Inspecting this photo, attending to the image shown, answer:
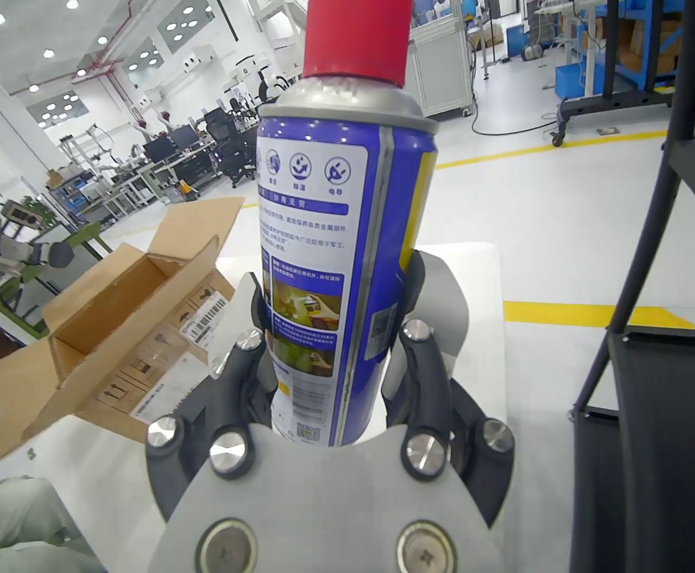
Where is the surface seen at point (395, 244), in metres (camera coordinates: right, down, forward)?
(0.019, -0.011, 0.086)

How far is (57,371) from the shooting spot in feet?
1.126

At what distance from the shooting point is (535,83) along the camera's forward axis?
3.212m

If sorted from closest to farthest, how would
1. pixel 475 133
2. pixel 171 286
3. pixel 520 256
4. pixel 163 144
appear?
pixel 171 286
pixel 520 256
pixel 475 133
pixel 163 144

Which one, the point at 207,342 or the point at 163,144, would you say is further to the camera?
the point at 163,144

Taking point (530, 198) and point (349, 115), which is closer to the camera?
point (349, 115)

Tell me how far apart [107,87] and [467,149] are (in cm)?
841.4

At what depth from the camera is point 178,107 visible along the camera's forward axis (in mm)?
5886

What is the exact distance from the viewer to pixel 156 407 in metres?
0.334

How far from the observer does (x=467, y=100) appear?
300.1 cm

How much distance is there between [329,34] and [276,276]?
0.076 metres

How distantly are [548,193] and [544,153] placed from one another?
2.117ft

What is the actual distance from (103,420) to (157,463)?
349 millimetres

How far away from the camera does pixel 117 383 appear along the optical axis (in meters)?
0.297

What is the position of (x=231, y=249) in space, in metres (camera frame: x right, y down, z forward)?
(-1.019, -0.269, 2.476)

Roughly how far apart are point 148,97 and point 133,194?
8.662 feet

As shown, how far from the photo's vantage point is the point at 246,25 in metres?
4.907

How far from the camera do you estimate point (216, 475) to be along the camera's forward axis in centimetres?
5.4

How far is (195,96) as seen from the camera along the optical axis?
18.729 ft

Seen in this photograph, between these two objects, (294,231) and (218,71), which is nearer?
(294,231)

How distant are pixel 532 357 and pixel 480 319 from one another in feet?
2.526

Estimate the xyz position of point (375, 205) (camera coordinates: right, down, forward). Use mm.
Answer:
(11, -21, 76)

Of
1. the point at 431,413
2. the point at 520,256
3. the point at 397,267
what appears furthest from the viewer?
the point at 520,256
